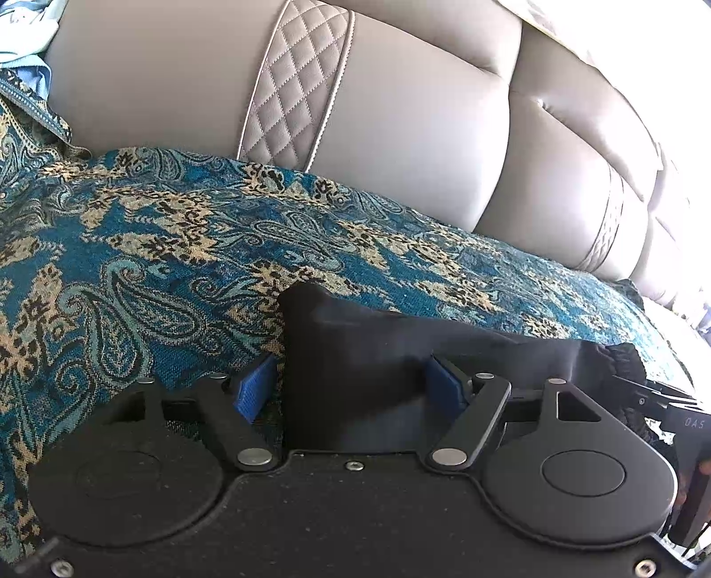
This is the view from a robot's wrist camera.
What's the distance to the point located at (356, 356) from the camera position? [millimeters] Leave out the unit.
140
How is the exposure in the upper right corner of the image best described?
Overexposed and nearly white
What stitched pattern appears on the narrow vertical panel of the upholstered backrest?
A quilted diamond pattern
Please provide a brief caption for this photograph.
A robotic gripper faces a piece of black fabric lying on a patterned cover in front of padded upholstery.
